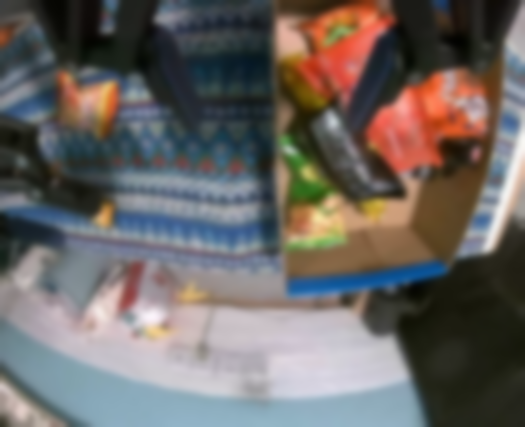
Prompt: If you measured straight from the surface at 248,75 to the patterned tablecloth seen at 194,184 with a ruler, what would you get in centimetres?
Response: 14.6 centimeters

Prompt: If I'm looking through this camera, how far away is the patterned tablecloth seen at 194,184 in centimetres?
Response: 30.0 centimeters

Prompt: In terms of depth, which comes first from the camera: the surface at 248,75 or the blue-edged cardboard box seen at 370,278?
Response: the surface at 248,75

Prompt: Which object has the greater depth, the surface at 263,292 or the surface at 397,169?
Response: the surface at 263,292

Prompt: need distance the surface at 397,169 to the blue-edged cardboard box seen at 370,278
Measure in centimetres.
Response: 12.9 centimeters

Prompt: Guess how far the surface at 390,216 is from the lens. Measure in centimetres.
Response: 33.5 centimeters

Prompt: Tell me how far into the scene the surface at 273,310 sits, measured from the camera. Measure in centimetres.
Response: 93.1 centimeters

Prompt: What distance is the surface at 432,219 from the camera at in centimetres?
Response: 28.7 centimeters

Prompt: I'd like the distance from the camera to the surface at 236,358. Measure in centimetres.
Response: 73.8 centimeters

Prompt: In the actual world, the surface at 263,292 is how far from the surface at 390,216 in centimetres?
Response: 70.0 centimeters

